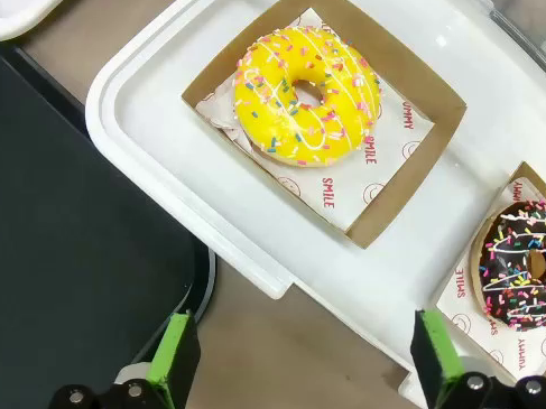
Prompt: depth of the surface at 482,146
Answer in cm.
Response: Depth: 28.3 centimetres.

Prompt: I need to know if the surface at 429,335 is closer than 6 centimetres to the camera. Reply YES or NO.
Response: NO.

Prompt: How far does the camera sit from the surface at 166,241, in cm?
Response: About 24.9 centimetres.

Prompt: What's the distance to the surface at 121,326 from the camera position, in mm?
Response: Somewhere near 239 millimetres.

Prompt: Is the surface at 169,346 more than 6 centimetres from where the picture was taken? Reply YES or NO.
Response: YES.

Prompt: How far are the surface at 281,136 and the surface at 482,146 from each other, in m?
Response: About 0.166 metres, straight-line.

